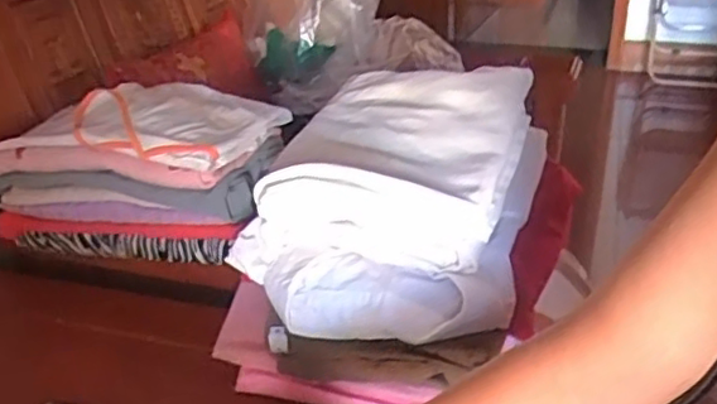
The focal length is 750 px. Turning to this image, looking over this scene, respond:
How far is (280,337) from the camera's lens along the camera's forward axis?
2.034ft

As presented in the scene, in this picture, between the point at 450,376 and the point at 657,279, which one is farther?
the point at 450,376

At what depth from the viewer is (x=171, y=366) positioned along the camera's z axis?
28.14 inches

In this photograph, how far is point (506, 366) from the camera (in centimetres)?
40.8

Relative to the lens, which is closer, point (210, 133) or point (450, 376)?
point (450, 376)

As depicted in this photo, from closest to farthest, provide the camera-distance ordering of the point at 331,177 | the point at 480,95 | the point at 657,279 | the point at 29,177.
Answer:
1. the point at 657,279
2. the point at 331,177
3. the point at 480,95
4. the point at 29,177

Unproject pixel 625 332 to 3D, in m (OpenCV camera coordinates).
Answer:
(0.126, 0.062, 0.354)

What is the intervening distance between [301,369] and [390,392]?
3.07 inches

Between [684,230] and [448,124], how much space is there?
0.365 meters

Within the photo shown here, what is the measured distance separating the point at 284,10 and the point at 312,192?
678mm

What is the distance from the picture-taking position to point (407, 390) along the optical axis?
0.611m

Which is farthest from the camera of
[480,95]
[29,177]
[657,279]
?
[29,177]

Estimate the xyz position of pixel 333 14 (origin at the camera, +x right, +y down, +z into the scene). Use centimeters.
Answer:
(-3.9, -29.6, 118.5)

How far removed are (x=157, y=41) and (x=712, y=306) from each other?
100.9 cm

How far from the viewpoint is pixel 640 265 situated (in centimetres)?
34.0

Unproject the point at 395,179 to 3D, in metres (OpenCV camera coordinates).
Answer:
(0.028, -0.017, 0.567)

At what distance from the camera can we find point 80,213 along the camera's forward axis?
75.9 centimetres

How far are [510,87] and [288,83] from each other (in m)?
0.566

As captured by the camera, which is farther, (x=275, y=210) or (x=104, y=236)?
(x=104, y=236)

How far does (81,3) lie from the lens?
94.2 centimetres

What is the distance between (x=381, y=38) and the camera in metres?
1.326

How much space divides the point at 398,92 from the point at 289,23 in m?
0.540

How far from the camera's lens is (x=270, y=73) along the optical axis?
1.165m
